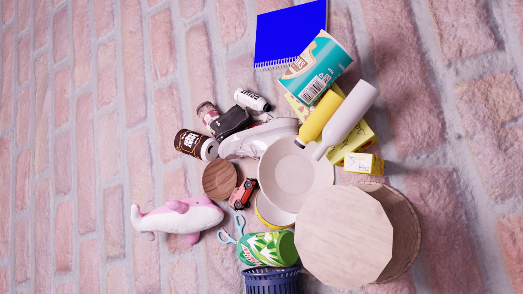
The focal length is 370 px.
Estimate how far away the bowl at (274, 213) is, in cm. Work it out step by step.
Endpoints: (255, 198), (294, 224)
Physical size ≈ 11.6 cm
Size in the image = √((294 - 255)² + (224 - 198)²) = 47 px
Depth = focal length · physical size / size in the image = 370 · 11.6 / 47 = 91.3 cm
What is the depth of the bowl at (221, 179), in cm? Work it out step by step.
Endpoints: (219, 157), (219, 200)
Physical size ≈ 12.1 cm
Size in the image = 200 - 157 = 43 px
Depth = focal length · physical size / size in the image = 370 · 12.1 / 43 = 104.1 cm
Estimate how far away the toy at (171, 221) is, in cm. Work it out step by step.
Endpoints: (132, 225), (223, 213)
Physical size ≈ 26.2 cm
Size in the image = √((223 - 132)² + (225 - 213)²) = 92 px
Depth = focal length · physical size / size in the image = 370 · 26.2 / 92 = 105.4 cm
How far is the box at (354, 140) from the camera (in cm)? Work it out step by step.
Endpoints: (288, 92), (341, 166)
Physical size ≈ 21.8 cm
Size in the image = √((341 - 288)² + (166 - 92)²) = 91 px
Depth = focal length · physical size / size in the image = 370 · 21.8 / 91 = 88.6 cm
